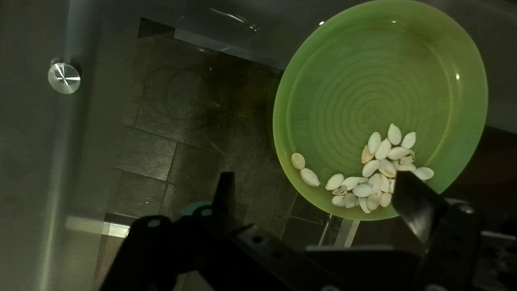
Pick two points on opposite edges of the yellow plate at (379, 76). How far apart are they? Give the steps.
Actual size ≈ 18.6 cm
Edges: (279, 161), (480, 55)
Apparent size = √((480 − 279)² + (161 − 55)²) = 227 px
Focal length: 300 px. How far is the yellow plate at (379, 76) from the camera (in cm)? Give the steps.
Depth = focal length × actual size / apparent size = 300 × 18.6 / 227 = 24.6 cm
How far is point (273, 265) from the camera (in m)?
0.081
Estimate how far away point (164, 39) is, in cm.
24.4
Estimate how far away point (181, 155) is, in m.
0.274
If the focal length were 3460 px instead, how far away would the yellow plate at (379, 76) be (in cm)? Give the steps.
Depth = focal length × actual size / apparent size = 3460 × 18.6 / 227 = 283.5 cm
